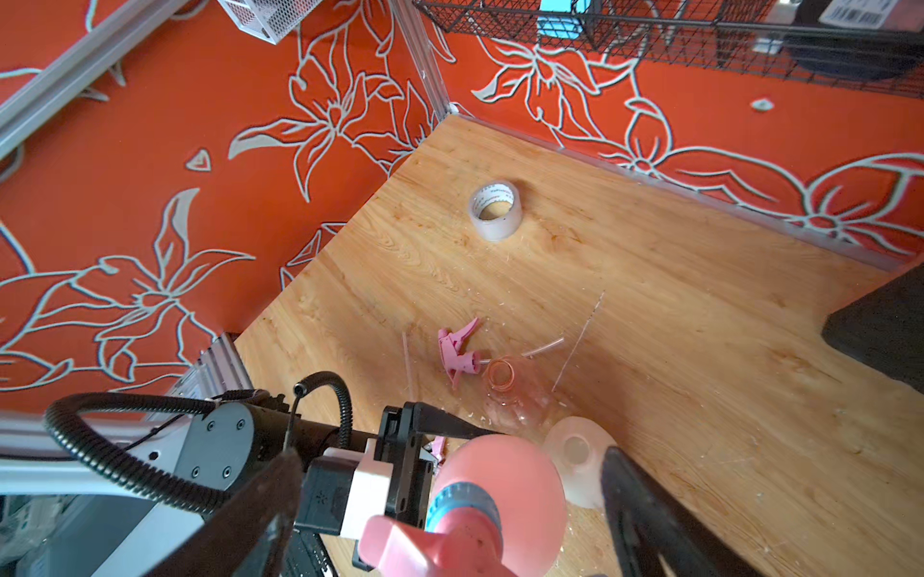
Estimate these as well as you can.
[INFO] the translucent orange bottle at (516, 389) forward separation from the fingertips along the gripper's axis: 203mm
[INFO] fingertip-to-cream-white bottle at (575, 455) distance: 231mm
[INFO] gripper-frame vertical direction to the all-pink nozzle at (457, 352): down
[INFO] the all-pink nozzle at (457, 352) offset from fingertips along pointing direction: 341mm
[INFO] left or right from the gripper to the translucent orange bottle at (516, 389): right
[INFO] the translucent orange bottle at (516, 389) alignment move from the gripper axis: right 67mm / down 166mm
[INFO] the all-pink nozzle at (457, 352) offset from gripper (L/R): right 5mm
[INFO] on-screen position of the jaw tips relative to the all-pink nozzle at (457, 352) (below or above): below
